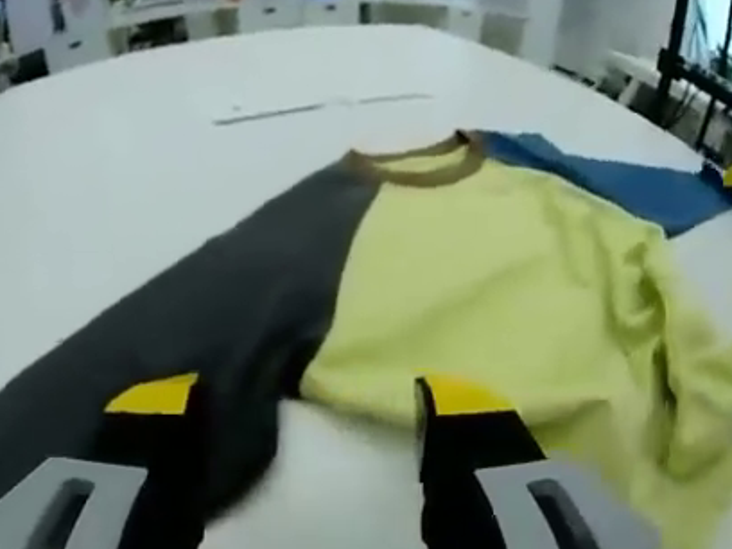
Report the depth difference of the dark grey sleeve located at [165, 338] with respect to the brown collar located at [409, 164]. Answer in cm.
about -13.7 centimeters
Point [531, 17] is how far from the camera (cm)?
about 311.3 centimeters
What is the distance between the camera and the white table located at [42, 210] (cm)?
about 23.3 centimeters
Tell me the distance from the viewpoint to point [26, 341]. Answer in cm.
about 15.1 centimeters
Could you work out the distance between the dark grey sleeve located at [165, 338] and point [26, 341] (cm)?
about 9.5 centimeters
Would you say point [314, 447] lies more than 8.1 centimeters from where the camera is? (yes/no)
yes
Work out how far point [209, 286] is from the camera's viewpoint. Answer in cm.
about 19.8 centimeters
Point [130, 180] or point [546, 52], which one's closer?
point [130, 180]
